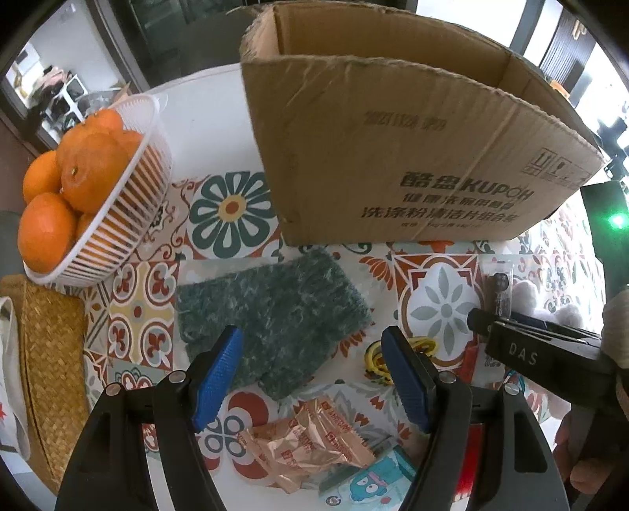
Q: What is the depth value of point 148,308?
A: 185 mm
B: 125 mm
A: A
Q: Which of these two is further from the camera: point 396,256, point 205,138?
A: point 396,256
B: point 205,138
A: B
Q: nearer the camera? point 337,442 or point 434,124
A: point 337,442
B: point 434,124
A: B
Q: How far from point 205,138 is point 396,256?
A: 383 mm
B: 255 mm
A: B
Q: Which has the lower depth value, point 197,247 or point 480,184?
A: point 197,247
B: point 480,184
A: B
Q: Point 148,308 is how far from point 197,247?
A: 76 mm
B: 35 mm
C: 16 mm
D: 7 mm
A: A
